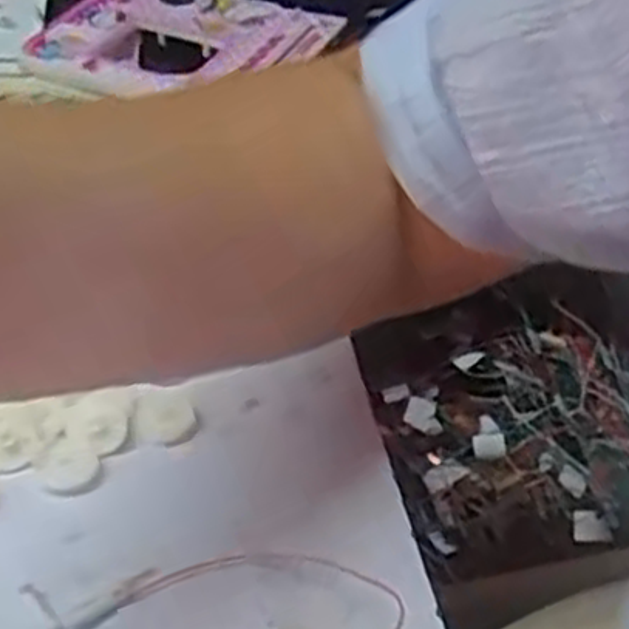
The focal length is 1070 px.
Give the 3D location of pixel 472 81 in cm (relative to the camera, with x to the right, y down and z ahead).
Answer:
(4.4, -6.4, 29.7)

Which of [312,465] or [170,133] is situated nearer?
[170,133]

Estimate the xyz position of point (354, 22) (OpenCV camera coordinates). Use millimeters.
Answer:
(24, -172, 636)

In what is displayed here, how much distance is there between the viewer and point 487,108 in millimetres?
296

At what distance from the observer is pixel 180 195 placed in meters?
0.264

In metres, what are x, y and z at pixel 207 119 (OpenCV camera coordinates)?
(-0.029, -0.053, 0.297)

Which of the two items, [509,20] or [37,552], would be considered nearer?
[509,20]

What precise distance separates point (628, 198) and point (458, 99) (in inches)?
2.14

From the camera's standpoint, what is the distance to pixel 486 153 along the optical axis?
0.976 feet

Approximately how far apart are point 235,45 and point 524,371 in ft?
1.120

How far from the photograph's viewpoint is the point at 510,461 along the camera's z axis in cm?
74.8

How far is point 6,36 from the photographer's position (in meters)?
0.642

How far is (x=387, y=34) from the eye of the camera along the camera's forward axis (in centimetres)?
33.7

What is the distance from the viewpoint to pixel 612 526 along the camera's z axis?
721mm

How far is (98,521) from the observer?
387 mm

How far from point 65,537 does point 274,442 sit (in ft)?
0.282

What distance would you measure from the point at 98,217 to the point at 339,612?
18.7 centimetres

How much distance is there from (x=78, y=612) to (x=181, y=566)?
0.127 feet

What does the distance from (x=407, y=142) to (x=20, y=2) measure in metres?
0.405

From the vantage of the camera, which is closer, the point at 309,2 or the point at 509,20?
the point at 509,20

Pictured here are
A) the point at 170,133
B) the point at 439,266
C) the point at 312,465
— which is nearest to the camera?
the point at 170,133

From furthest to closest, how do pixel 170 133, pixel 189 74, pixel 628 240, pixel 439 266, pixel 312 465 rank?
1. pixel 189 74
2. pixel 312 465
3. pixel 439 266
4. pixel 628 240
5. pixel 170 133

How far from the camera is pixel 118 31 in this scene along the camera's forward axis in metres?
0.605
